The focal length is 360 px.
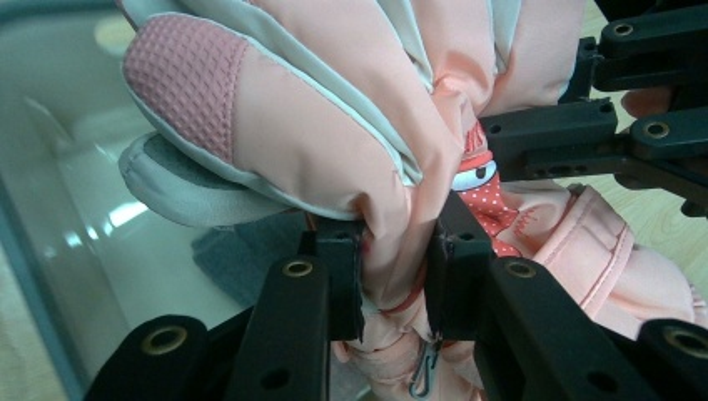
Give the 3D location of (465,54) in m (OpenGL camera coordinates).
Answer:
(0.026, 0.035, -0.086)

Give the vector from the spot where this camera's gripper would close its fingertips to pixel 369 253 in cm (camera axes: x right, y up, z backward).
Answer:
(-0.6, -0.5, 2.9)

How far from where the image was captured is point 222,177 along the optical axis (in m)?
0.08

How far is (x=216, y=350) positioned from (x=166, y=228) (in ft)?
0.61

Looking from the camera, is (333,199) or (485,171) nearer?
(333,199)

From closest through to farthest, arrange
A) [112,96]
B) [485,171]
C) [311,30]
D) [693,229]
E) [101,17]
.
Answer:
[311,30] → [485,171] → [101,17] → [112,96] → [693,229]

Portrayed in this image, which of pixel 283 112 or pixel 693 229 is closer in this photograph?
pixel 283 112

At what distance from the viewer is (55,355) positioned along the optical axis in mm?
123

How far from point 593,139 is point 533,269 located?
0.162ft

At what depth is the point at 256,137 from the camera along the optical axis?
0.237ft

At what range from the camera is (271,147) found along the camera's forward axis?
0.240ft

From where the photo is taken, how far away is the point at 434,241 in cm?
8.3

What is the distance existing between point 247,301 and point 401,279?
0.16 meters

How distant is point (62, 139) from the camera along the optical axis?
0.22 meters

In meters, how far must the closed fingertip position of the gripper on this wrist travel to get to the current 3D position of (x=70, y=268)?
0.15

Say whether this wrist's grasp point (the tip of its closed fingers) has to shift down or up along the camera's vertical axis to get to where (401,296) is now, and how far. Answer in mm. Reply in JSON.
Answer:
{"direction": "down", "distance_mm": 17}

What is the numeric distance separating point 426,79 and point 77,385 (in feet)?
0.49

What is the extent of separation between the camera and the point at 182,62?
0.222 ft

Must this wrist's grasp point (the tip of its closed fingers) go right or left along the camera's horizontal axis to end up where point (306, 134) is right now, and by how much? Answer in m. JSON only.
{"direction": "left", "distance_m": 0.019}

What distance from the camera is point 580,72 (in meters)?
0.12

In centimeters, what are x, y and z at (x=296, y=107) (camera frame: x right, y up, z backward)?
(-1.1, 1.8, -7.2)

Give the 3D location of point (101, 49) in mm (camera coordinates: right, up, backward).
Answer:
(-133, 80, -189)

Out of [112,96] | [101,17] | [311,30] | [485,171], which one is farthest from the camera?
[112,96]

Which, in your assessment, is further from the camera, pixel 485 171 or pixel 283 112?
pixel 485 171

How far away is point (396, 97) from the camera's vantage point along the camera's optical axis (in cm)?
7.8

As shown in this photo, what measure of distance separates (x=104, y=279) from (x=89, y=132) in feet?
0.31

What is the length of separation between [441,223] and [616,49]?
0.09 m
